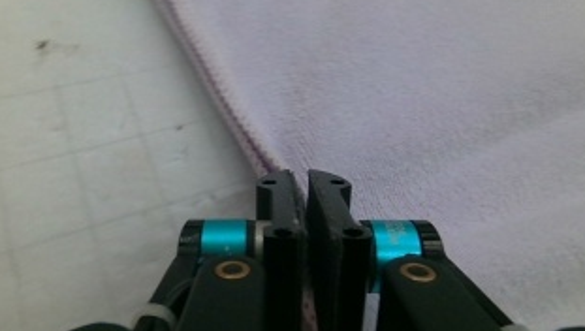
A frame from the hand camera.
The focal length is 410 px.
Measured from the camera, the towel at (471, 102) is 17.0 centimeters away.
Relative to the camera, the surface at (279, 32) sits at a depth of 15.7 centimeters.
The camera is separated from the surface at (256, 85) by 13.4 centimeters.
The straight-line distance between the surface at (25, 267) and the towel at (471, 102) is 16.4 centimeters.
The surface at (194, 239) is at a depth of 7.9 centimeters.
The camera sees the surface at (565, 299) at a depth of 11.5 centimeters.
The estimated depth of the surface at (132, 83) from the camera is 12.8 centimeters.
